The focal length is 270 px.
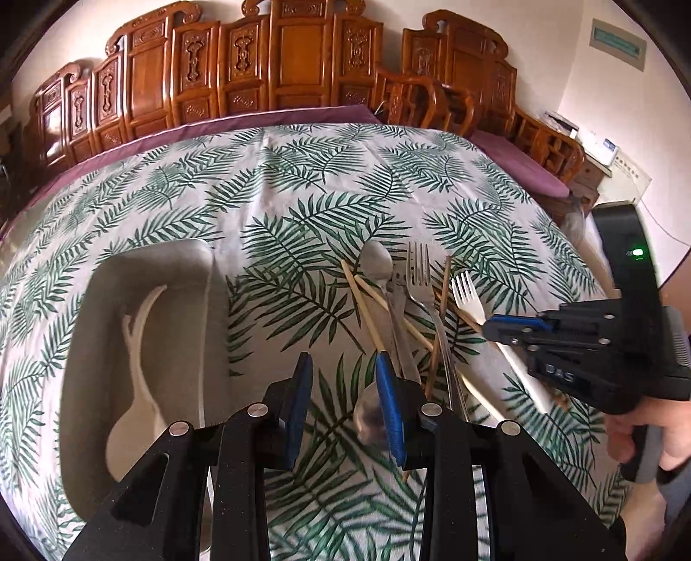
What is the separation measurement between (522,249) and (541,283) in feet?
0.193

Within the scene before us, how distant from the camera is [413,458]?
0.218 feet

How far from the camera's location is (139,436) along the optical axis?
0.117 m

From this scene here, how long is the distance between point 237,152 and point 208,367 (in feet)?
1.290

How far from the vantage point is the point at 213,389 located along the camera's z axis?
0.130 metres

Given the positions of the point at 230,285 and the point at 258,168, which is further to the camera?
the point at 258,168

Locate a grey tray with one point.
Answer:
[82, 345]

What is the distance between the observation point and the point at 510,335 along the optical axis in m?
0.165

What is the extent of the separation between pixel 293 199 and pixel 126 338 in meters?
0.238

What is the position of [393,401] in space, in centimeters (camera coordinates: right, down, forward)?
(1.8, 3.9, 9.1)

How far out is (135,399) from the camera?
0.441ft

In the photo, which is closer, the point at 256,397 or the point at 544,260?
the point at 256,397

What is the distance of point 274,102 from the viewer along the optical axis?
34.70 inches

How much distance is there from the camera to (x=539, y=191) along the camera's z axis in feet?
2.473

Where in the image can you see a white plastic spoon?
(131, 430)

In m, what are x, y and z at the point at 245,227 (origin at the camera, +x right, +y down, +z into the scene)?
(-0.107, -0.072, 0.265)

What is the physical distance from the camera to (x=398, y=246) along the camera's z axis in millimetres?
268

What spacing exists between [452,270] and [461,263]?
0.062 feet

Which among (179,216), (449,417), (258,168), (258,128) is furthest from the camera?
(258,128)
